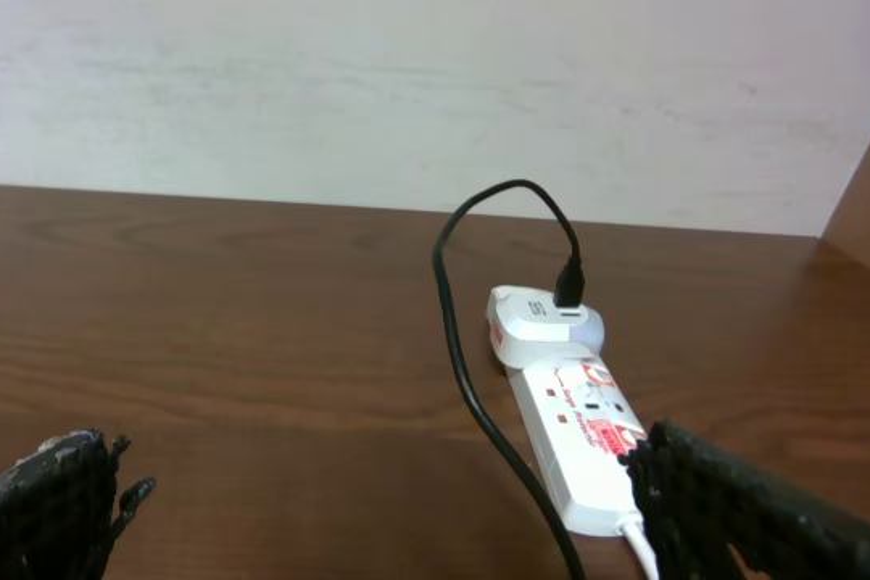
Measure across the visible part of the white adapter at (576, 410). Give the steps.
Physical size ≈ 16.1 cm
Opposite edges: (530, 288), (623, 534)
Size in pixels = sqrt((623 - 530)^2 + (534 - 288)^2) = 263 px
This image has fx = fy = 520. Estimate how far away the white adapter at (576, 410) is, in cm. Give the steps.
Depth = focal length * physical size / size in pixels = 520 * 16.1 / 263 = 31.8 cm
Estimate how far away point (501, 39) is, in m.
0.532
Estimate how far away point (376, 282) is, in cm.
48.1
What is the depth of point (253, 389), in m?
0.352
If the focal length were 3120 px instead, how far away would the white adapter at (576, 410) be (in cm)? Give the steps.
Depth = focal length * physical size / size in pixels = 3120 * 16.1 / 263 = 191.0 cm
